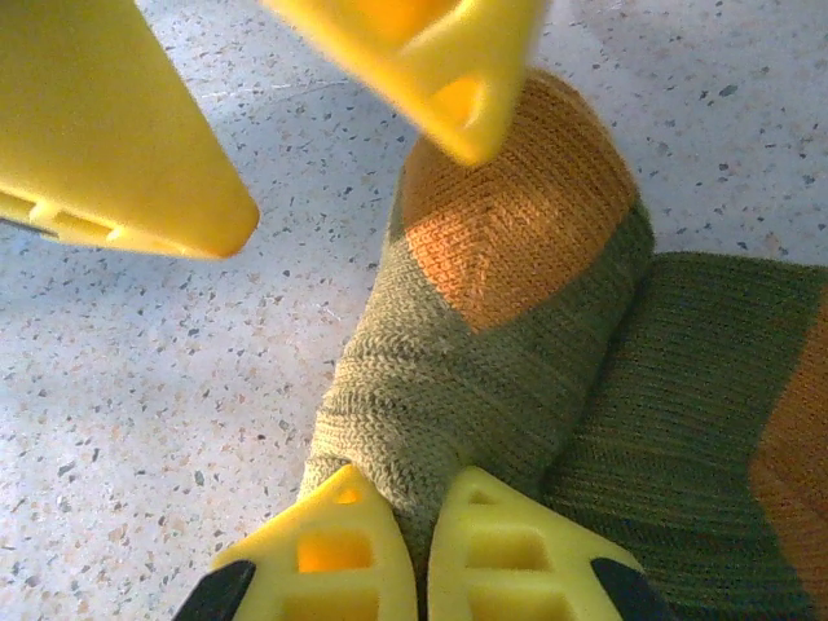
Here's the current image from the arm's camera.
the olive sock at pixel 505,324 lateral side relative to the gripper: Right
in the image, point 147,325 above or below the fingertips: Above
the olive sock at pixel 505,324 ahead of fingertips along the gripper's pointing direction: 1 cm
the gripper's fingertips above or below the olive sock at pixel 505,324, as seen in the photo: Below
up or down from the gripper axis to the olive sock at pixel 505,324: Up
